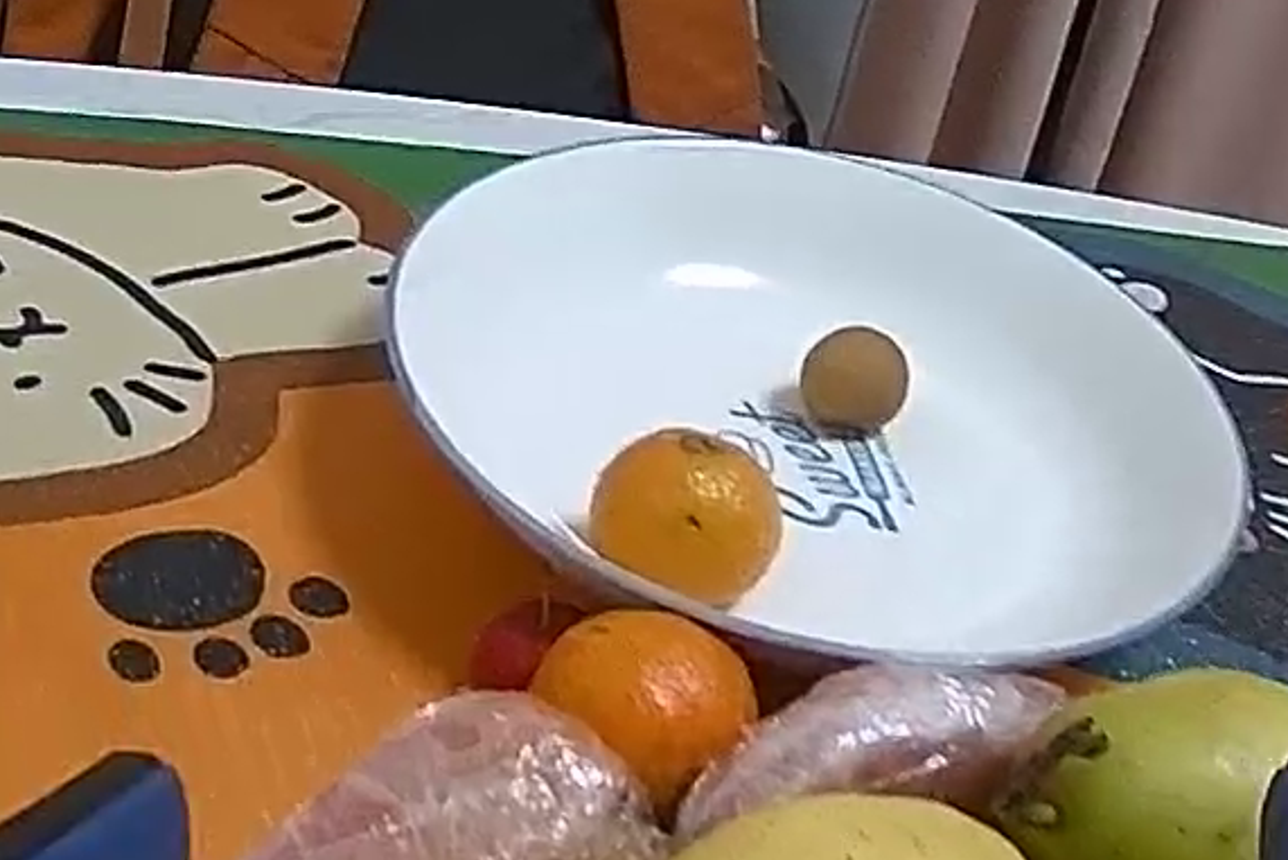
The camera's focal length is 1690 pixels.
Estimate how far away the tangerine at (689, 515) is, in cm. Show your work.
Actual span ~ 3.8 cm
Opposite edges: (611, 458), (765, 570)
Span in pixels = sqrt((765 - 611)**2 + (570 - 458)**2) = 190 px
Depth = focal length * actual span / span in pixels = 1690 * 3.8 / 190 = 33.8 cm
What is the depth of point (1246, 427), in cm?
48.5
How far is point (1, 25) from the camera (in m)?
0.734
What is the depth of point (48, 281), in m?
0.413
